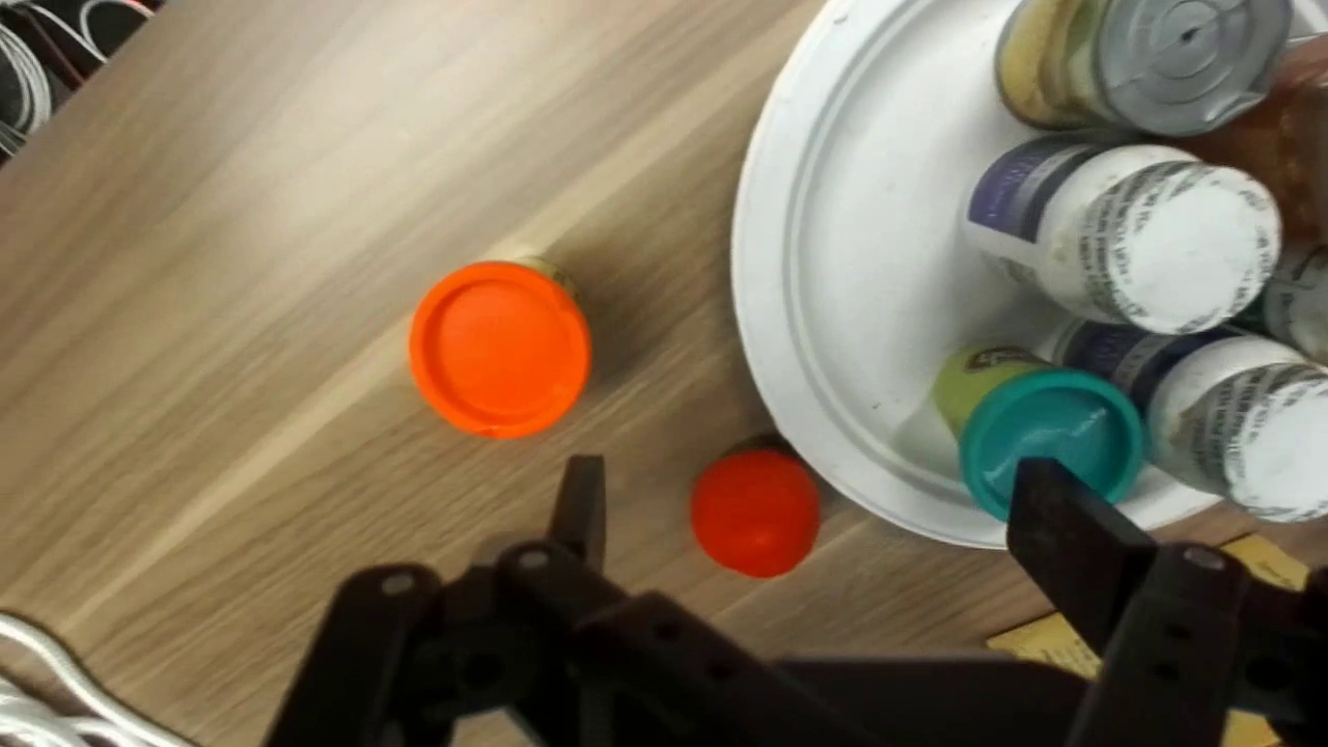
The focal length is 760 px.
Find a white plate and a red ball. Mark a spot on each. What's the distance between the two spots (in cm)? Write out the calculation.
White plate: pixel (872, 259), depth ≈ 25.7 cm
Red ball: pixel (754, 514), depth ≈ 24.4 cm
Gap in the image plane ≈ 9.3 cm
Depth gap = 25.7 − 24.4 = 1.3 cm
Total distance = √(gap in the image plane² + depth gap²) = √(9.3² + 1.3²) = 9.4 cm
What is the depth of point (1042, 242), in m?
0.201
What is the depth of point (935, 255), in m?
0.257
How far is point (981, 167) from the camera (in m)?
0.248
